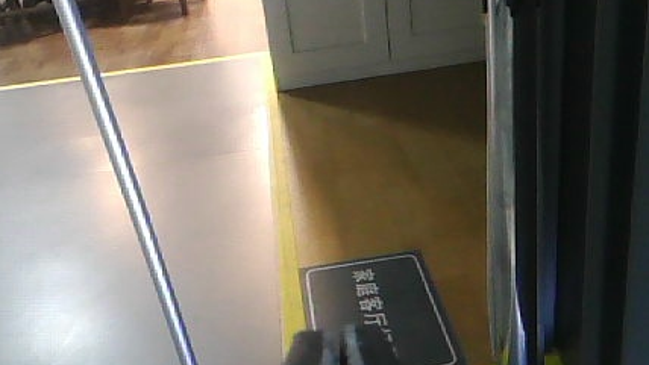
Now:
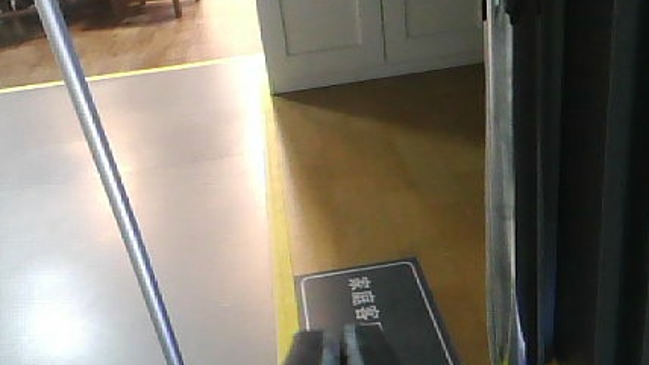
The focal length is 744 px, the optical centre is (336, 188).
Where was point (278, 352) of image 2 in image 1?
[283, 343]
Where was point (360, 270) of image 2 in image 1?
[364, 262]
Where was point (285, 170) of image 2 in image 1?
[291, 165]
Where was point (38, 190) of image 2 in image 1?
[47, 184]
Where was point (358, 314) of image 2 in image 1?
[362, 305]
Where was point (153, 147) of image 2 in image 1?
[160, 143]
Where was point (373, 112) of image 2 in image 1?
[378, 109]
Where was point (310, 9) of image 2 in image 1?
[315, 7]
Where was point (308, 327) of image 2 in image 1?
[312, 321]
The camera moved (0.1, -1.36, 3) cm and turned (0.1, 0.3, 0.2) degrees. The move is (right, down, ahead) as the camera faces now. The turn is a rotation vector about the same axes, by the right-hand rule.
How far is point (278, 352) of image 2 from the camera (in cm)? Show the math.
In image 1: (283, 343)
Lens distortion: small
Without the rotation = (283, 343) rotated by (-0.1, -0.3, -0.2) degrees = (280, 345)
Parallax in y = 345 - 352 = -7 px, too small to triangulate
Estimated depth ≈ 157.2 cm
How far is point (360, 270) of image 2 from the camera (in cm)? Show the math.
In image 1: (364, 262)
Lens distortion: small
Without the rotation = (364, 262) rotated by (-0.1, -0.3, -0.2) degrees = (360, 263)
Parallax in y = 263 - 270 = -7 px, too small to triangulate
Estimated depth ≈ 182.4 cm
